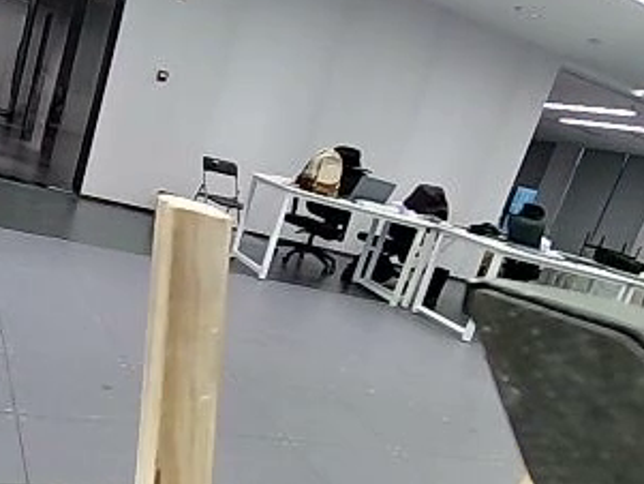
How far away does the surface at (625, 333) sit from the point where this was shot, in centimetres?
Depth: 8.0 cm.

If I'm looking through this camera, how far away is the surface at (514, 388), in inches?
About 3.7 in.

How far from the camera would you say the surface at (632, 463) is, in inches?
About 3.1 in from the camera.

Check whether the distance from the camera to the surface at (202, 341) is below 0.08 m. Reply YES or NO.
NO

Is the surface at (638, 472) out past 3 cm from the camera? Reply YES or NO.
YES

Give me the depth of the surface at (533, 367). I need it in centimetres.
Estimated at 9.1 cm.

